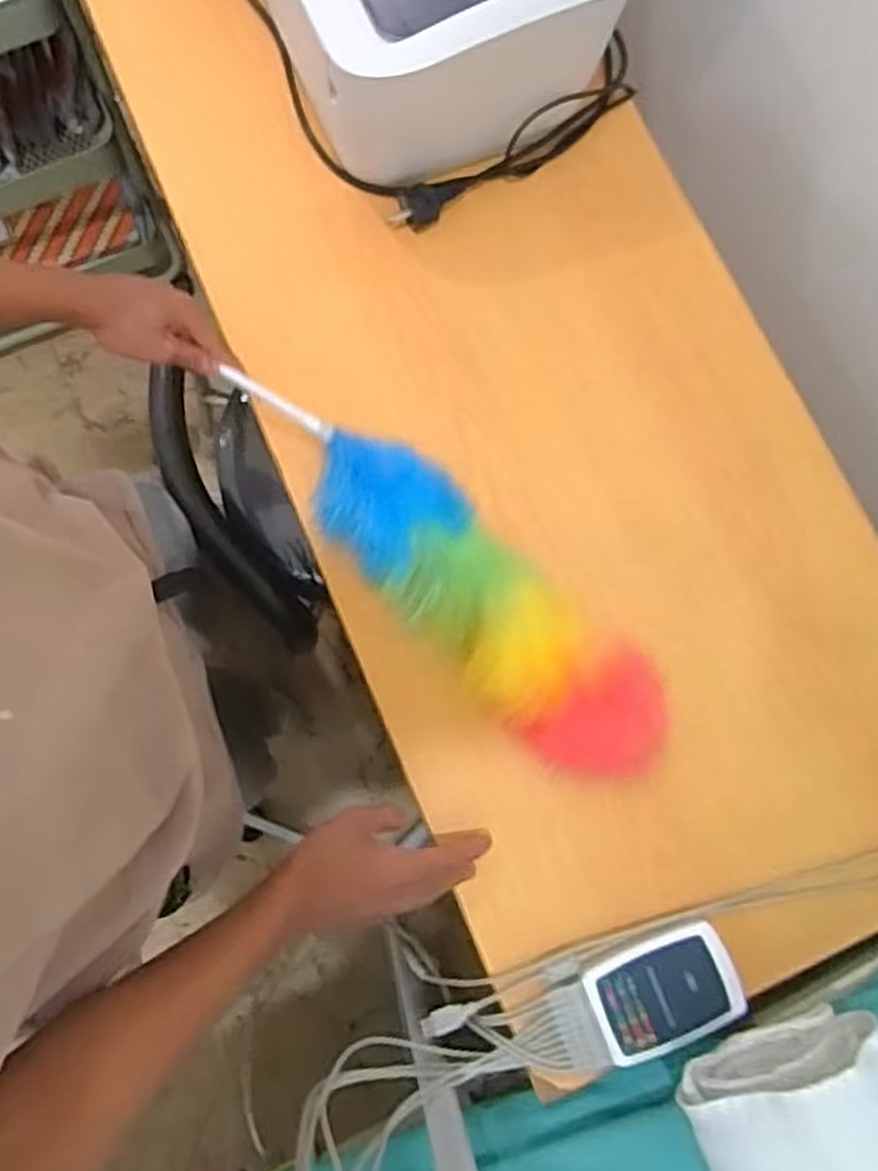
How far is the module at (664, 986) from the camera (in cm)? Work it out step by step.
Edges: (594, 1023), (733, 964)
Real span ≈ 10.8 cm
Span in the image = √((733 - 594)² + (1023 - 964)²) = 151 px
Focal length ≈ 840 px
Distance from the camera = focal length · real span / span in the image = 840 · 10.8 / 151 = 60.1 cm
